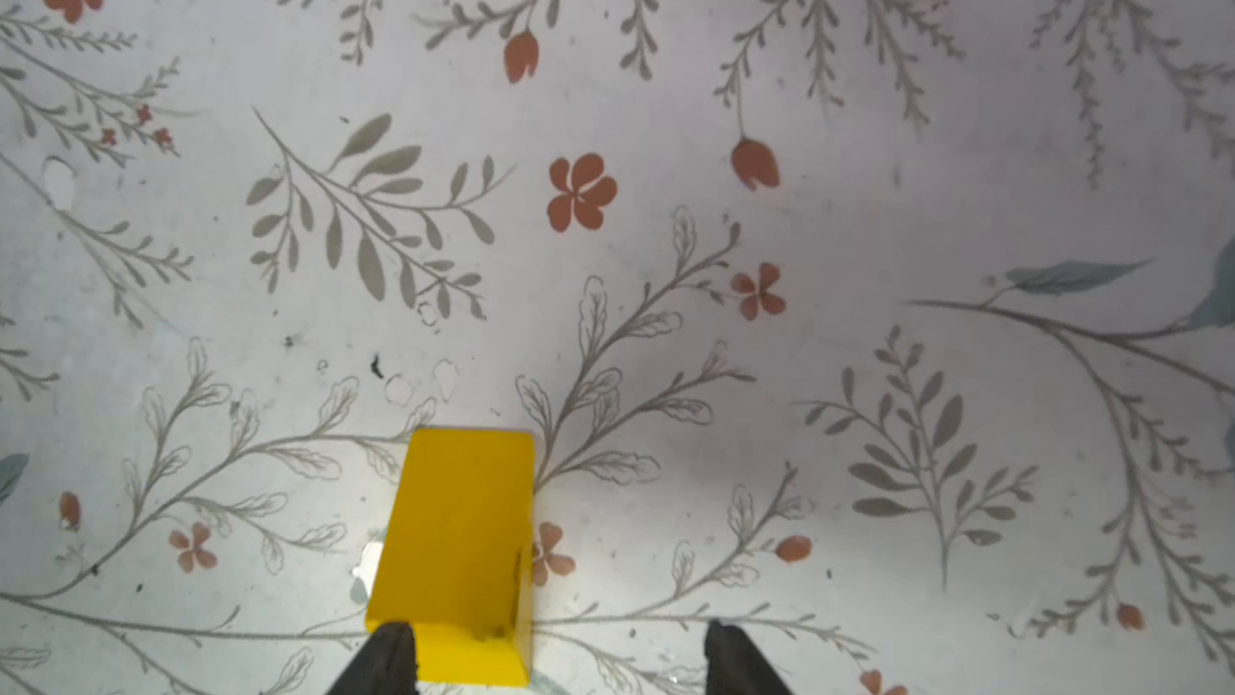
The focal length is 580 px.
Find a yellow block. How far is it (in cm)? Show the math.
Pixel: (454, 574)
Edges: (382, 553), (529, 559)
Size in the image = √((529 - 382)² + (559 - 553)²) = 147 px
True size ≈ 3.0 cm
Depth = focal length · true size / size in the image = 580 · 3.0 / 147 = 11.8 cm
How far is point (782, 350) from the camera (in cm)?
13.1
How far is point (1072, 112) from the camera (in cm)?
12.3
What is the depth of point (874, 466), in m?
0.131
